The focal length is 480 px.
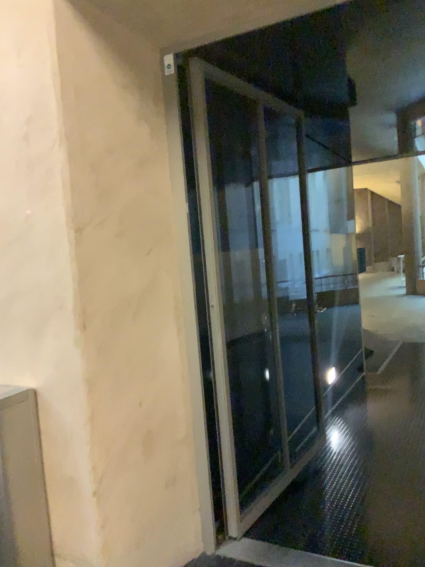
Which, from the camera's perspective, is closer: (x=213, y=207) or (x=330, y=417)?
(x=213, y=207)

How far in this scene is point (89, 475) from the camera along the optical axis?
2013 mm

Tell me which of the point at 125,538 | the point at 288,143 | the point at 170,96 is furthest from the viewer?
the point at 288,143

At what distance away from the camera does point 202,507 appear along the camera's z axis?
2489 mm

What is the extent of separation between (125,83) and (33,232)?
80 centimetres

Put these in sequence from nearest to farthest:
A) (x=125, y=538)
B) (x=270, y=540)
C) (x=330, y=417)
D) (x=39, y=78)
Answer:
(x=39, y=78) < (x=125, y=538) < (x=270, y=540) < (x=330, y=417)

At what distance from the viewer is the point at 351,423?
3.73 metres

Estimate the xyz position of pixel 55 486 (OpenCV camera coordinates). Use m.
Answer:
(-0.69, 0.89, 2.12)

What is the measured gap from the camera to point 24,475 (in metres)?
2.07

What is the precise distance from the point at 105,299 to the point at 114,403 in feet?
1.49

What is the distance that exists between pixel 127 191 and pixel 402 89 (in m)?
1.94

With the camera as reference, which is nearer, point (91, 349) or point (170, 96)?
point (91, 349)

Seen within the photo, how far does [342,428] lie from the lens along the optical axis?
3.66 meters

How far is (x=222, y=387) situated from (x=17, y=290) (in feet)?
3.64

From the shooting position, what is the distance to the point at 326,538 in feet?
8.39

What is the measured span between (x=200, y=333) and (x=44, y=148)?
1.14 m

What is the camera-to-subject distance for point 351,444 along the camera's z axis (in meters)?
3.50

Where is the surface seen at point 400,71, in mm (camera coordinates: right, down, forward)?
(1132, -1272, 2857)

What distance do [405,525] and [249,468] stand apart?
0.90m

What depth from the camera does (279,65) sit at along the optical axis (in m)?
3.16

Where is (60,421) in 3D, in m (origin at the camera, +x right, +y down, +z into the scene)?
(-0.65, 0.59, 2.06)

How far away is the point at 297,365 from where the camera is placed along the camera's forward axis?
3463 mm

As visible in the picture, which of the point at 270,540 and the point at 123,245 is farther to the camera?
the point at 270,540
